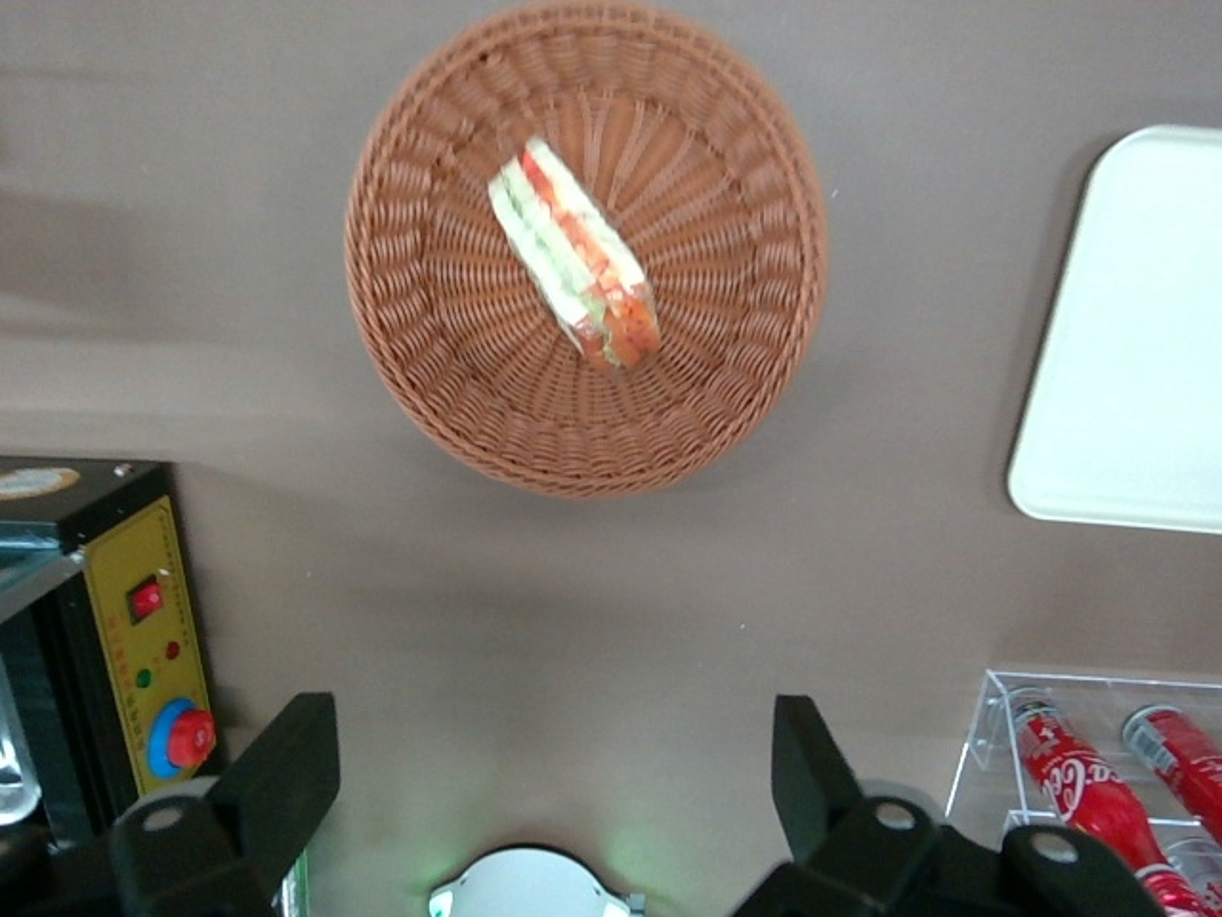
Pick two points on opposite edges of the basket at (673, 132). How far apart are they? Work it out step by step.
True size: about 28.8 cm
Opposite edges: (348, 249), (825, 249)
Size in pixels = 825 - 348 = 477 px
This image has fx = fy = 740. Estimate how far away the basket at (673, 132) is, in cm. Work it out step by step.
Distance from the camera = focal length * true size / size in pixels = 740 * 28.8 / 477 = 44.7 cm
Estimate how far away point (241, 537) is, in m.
0.578
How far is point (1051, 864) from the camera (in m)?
0.092
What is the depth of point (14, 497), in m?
0.476
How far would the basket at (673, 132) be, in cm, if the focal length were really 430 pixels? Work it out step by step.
Distance from the camera = focal length * true size / size in pixels = 430 * 28.8 / 477 = 26.0 cm
